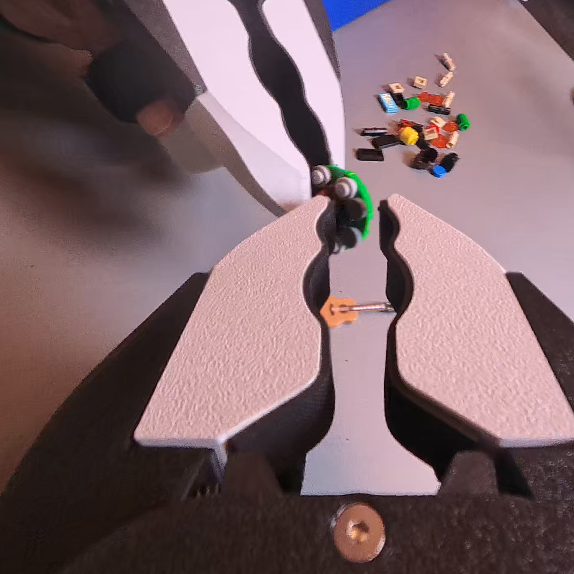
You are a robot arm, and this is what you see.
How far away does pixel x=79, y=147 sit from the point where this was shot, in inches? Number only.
9.2
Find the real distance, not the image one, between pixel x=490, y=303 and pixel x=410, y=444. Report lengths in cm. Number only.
3.1
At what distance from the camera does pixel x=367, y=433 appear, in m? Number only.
0.185
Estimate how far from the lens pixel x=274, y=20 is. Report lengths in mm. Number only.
152
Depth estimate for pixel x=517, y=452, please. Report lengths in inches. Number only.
2.4
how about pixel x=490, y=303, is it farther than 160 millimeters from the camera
no
